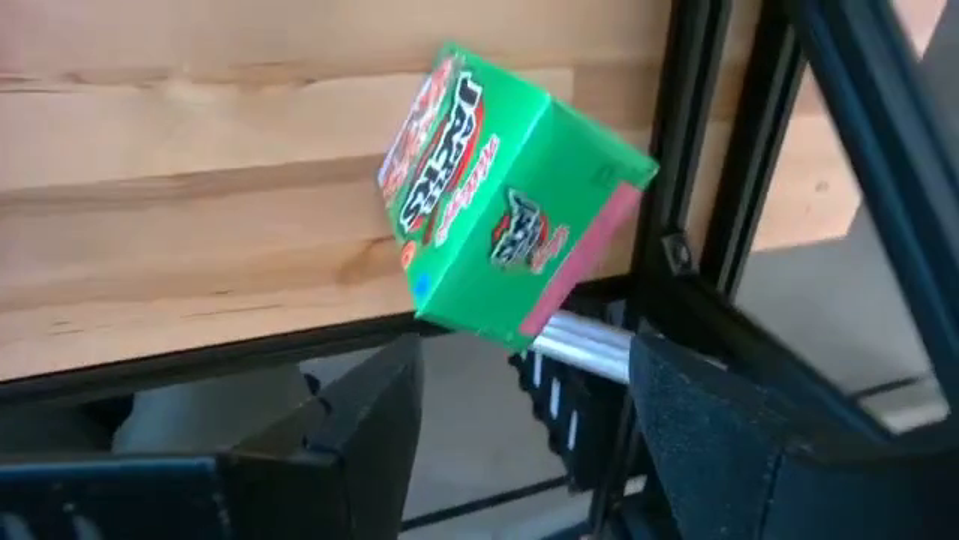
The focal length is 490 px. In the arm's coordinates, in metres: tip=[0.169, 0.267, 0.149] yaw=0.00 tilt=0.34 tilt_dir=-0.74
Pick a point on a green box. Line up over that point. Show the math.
Green box: at (510, 210)
Spot straight below the gripper: (488, 256)
Offset right in the image: about 0.008 m
Offset up in the image: about 0.012 m
Image right, in the arm's axes = (cos(yaw), sin(yaw)) = (cos(0.00), sin(0.00)) = (1.000, 0.000)
Image up, in the arm's axes = (-sin(yaw), cos(yaw)) = (0.000, 1.000)
Move = offset right * image right + offset up * image up = 0.008 * (1.000, 0.000) + 0.012 * (0.000, 1.000) = (0.008, 0.012) m
New position = tip + move = (0.169, 0.267) + (0.008, 0.012) = (0.177, 0.279) m
Distance to move = sqrt(0.008^2 + 0.012^2) = 0.014 m
Lined up to begin with (within 0.02 m)? 0.014 < 0.02, so yes
